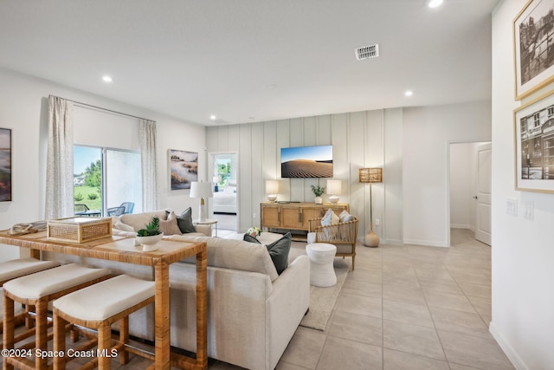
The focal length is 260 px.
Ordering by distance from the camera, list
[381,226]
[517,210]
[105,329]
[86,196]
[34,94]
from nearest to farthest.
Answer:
1. [105,329]
2. [517,210]
3. [34,94]
4. [86,196]
5. [381,226]

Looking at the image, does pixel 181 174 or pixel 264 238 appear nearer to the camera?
pixel 264 238

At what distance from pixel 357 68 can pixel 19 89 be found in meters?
4.55

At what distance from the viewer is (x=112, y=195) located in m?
4.86

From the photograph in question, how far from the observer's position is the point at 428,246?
16.9 ft

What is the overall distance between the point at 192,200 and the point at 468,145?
735 centimetres

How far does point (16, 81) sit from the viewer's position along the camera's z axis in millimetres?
3441

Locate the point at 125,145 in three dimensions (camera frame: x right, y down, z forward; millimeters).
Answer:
(-2933, -773, 4988)

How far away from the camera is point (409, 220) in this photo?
5.38m

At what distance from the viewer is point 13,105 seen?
3.44m

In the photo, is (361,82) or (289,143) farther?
(289,143)

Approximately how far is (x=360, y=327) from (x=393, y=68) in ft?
10.2

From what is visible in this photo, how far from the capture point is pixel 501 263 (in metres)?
2.05

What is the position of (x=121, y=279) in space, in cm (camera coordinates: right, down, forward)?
(-105, 64, 174)

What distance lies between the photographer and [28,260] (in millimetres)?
2121

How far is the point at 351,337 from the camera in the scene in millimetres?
2205

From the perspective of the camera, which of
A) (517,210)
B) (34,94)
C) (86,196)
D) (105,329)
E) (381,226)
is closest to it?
(105,329)

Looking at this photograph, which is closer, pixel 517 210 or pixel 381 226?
pixel 517 210

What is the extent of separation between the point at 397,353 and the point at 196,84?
4066mm

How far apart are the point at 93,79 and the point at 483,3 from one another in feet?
15.2

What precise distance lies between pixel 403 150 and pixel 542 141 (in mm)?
4051

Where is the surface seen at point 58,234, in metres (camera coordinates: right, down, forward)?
(-1.50, 0.34, 1.76)

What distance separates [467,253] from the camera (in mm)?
4660
